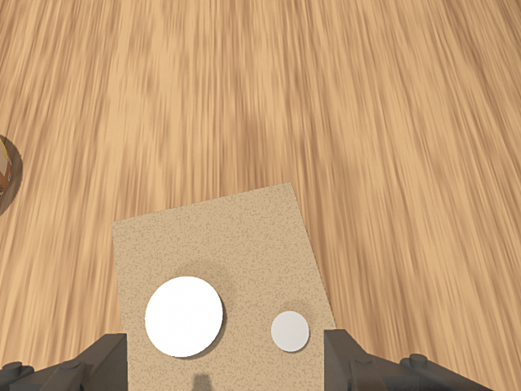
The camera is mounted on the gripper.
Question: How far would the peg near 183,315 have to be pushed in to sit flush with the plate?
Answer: about 1.0 cm

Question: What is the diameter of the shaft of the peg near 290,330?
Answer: about 2.1 cm

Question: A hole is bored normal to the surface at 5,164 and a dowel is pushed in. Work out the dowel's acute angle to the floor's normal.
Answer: about 76 deg

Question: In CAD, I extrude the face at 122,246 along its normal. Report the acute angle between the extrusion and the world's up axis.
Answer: about 0 deg

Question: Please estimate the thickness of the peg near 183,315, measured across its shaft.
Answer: about 4.2 cm

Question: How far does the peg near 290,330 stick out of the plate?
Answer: about 0.6 cm

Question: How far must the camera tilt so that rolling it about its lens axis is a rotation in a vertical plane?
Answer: about 67 deg

